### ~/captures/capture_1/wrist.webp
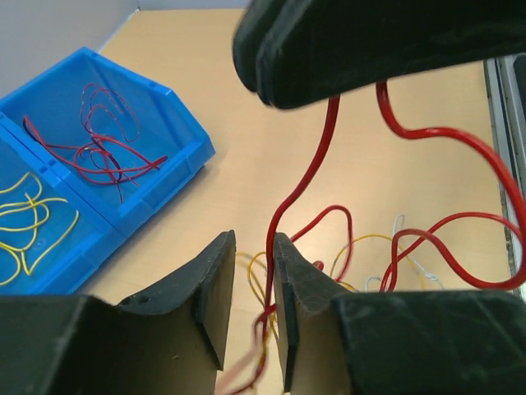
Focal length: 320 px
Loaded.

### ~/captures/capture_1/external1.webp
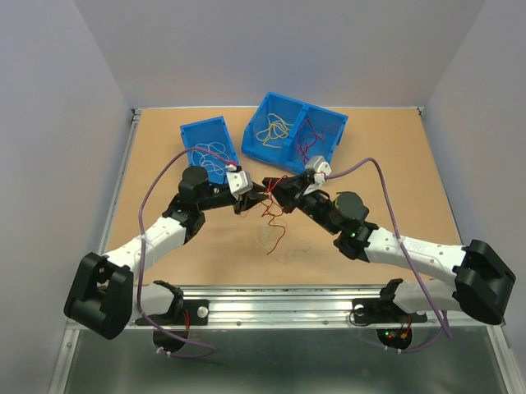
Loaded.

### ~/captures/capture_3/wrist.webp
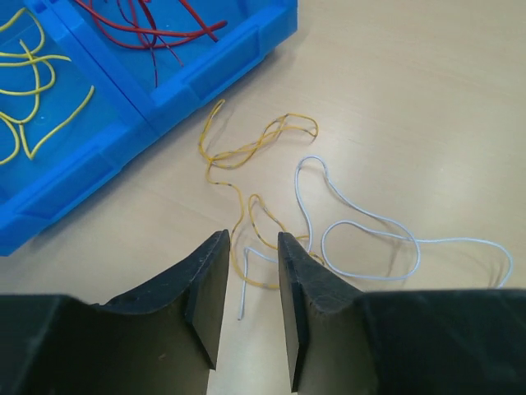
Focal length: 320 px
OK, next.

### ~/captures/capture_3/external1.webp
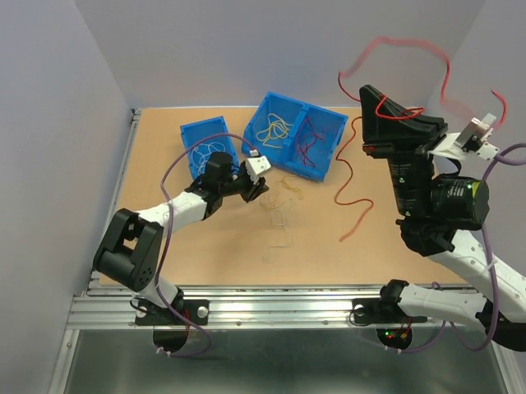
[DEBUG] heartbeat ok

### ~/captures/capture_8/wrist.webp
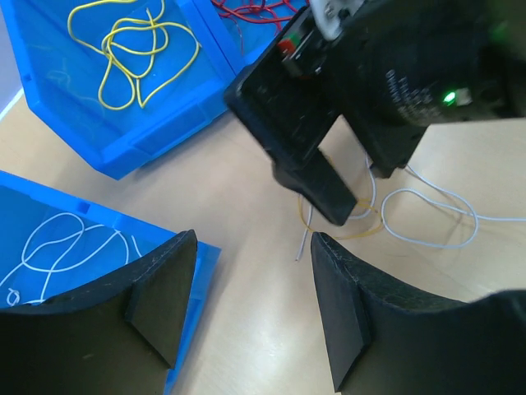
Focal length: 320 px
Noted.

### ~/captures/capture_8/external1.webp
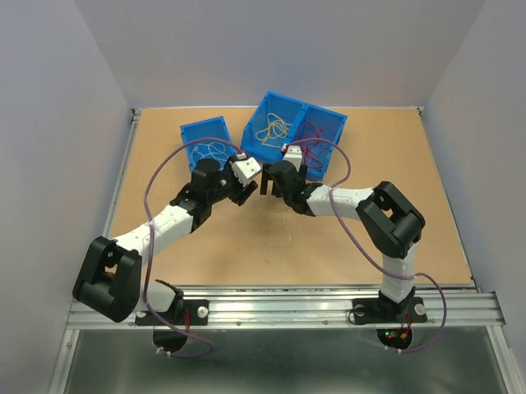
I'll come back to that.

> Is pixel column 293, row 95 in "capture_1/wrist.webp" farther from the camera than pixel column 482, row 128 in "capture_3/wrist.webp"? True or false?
false
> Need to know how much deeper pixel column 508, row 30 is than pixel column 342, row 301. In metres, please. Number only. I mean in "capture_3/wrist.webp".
0.217
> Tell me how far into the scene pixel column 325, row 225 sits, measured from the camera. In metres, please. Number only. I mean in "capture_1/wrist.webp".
0.366
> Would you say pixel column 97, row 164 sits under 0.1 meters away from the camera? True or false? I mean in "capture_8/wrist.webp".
false
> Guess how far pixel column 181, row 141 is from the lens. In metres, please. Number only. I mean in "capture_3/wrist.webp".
0.289
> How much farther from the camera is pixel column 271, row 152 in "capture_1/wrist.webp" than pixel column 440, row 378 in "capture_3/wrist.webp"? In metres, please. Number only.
0.410
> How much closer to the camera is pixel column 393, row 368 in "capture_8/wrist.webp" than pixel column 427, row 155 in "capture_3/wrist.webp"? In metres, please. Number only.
0.203
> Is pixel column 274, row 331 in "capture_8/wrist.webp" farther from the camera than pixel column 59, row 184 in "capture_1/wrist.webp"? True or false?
false
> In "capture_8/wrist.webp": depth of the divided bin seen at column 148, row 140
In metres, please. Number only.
0.290
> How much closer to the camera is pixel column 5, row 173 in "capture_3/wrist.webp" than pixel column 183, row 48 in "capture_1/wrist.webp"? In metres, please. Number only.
0.334
